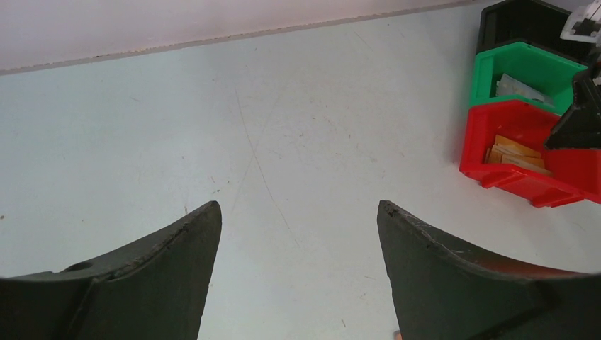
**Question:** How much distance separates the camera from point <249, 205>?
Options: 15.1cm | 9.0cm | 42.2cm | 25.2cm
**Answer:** 42.2cm

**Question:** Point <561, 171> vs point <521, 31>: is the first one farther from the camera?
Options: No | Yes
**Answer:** No

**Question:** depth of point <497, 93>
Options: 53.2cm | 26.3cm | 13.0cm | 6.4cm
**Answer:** 53.2cm

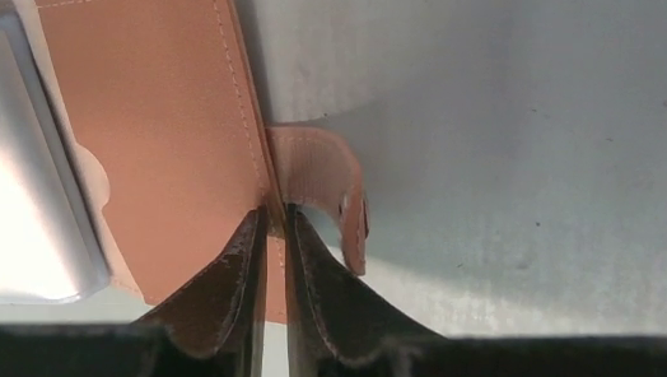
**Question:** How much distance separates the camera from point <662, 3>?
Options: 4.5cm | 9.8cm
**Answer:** 9.8cm

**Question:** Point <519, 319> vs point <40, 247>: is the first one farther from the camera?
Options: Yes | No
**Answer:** No

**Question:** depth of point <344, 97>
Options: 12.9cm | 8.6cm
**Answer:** 12.9cm

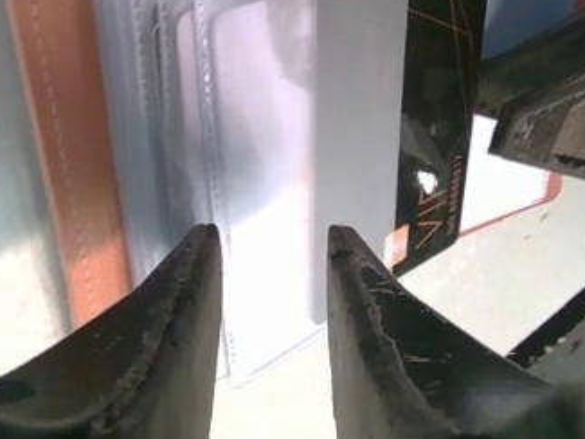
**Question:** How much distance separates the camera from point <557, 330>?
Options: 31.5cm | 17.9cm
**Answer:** 31.5cm

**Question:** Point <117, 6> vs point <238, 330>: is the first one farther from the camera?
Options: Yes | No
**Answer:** No

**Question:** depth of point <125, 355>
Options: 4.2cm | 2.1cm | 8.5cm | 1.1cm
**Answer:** 8.5cm

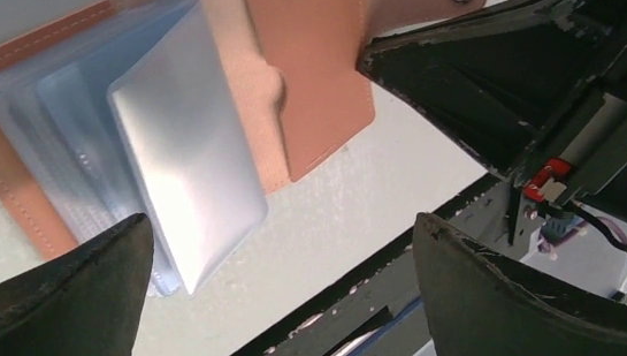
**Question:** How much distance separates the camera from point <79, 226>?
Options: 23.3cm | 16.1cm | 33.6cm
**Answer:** 16.1cm

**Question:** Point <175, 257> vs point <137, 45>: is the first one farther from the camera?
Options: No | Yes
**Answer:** Yes

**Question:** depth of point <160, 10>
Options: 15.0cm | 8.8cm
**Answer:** 15.0cm

